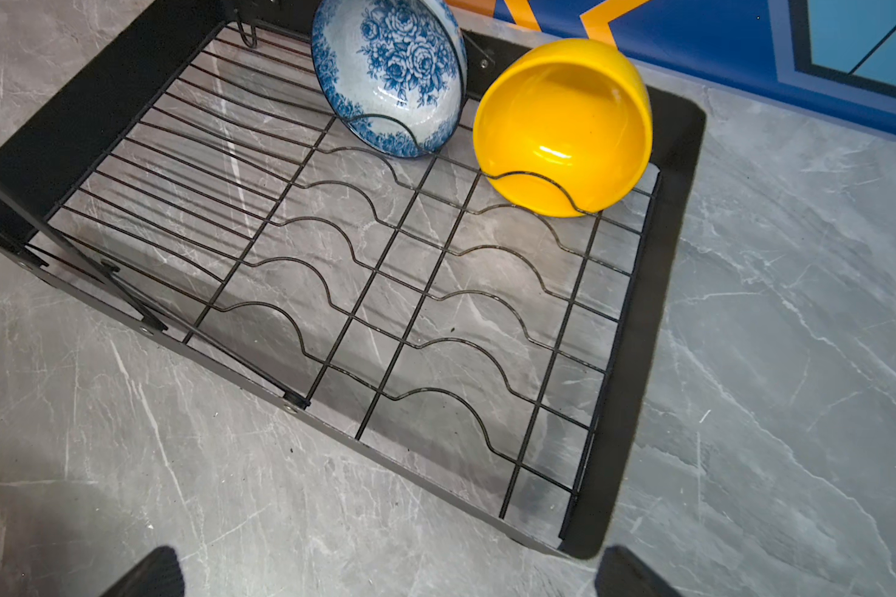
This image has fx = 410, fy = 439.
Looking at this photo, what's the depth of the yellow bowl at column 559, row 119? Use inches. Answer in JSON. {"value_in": 11.3}
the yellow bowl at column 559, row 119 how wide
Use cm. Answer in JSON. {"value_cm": 10.9}
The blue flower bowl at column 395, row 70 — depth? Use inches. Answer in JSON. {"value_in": 12.9}
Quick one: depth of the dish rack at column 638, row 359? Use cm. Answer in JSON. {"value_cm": 21.6}
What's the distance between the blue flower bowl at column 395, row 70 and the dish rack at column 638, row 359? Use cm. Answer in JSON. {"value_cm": 27.0}
